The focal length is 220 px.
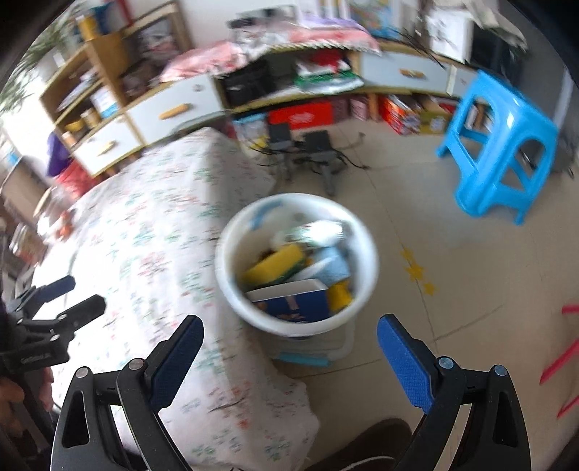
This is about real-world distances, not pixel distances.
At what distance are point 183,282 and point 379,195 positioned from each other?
2.091 feet

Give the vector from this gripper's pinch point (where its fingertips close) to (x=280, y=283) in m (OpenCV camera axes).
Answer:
(-0.014, 0.001, 0.164)

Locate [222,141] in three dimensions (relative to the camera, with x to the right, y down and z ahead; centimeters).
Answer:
(-14.8, -24.5, 42.2)

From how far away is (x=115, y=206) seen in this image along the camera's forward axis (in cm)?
36.2

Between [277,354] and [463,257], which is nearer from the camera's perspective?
[277,354]

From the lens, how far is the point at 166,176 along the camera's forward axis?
364 mm

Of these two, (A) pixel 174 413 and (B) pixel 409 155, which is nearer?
(A) pixel 174 413

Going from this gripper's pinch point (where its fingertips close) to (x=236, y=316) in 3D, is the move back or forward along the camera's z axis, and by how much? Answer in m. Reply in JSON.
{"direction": "forward", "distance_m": 0.108}

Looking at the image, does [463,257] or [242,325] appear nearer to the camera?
[242,325]

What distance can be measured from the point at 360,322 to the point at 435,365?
467mm

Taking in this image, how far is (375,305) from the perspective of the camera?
51.4 cm

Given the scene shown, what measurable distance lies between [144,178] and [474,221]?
3.177 feet

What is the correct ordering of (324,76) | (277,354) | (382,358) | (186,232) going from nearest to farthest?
(186,232)
(277,354)
(382,358)
(324,76)

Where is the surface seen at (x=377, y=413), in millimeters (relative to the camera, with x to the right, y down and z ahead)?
(202, 365, 392)

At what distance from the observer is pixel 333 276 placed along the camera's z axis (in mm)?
286

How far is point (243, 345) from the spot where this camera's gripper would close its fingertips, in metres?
0.13

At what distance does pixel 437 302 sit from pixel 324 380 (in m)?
0.35

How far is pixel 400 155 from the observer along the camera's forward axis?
750mm

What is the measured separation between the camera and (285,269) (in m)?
0.29

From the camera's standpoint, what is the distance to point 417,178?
685mm

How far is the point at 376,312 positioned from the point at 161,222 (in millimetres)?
497

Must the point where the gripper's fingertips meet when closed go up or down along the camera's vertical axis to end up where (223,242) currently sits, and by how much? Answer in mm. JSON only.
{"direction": "up", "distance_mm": 52}

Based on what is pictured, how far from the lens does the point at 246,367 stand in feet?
0.70

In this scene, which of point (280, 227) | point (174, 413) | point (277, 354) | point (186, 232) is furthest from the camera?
point (277, 354)

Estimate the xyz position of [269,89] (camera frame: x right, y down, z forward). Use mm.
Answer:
(-83, -635, 681)

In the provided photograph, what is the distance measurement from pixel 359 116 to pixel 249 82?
1.786 ft

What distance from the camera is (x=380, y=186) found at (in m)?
0.68
